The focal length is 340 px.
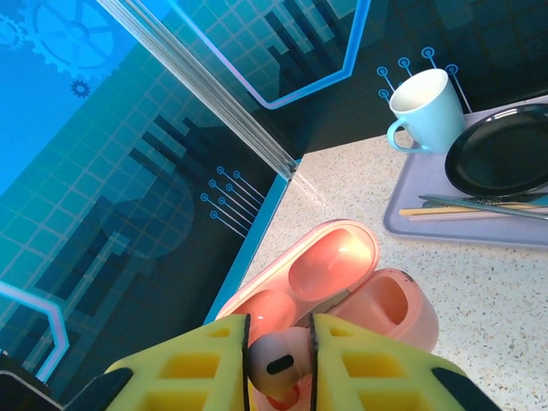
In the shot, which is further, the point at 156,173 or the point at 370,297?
the point at 156,173

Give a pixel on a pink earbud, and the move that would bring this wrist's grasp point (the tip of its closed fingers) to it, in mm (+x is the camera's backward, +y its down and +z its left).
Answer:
(272, 366), offset (18, 1, 2)

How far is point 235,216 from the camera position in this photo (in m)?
0.76

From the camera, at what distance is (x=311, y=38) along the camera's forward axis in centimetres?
53.9

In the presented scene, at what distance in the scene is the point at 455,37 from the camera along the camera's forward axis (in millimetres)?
446

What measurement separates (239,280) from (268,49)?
0.45m

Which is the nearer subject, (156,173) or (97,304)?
(97,304)

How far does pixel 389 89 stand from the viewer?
55.7 cm

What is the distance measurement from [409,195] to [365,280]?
1.444 feet

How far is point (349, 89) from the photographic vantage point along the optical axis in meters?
0.59

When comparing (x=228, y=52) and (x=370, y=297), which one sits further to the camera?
(x=228, y=52)

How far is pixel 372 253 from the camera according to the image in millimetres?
99

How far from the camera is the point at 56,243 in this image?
53.8 cm

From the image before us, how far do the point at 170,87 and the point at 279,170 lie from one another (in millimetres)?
314

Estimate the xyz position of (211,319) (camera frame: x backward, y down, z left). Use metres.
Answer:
(-0.677, 0.224, 0.130)

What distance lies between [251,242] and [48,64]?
0.49 m

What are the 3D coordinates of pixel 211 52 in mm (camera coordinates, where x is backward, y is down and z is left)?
(-654, -307, 126)

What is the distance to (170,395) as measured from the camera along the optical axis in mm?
57
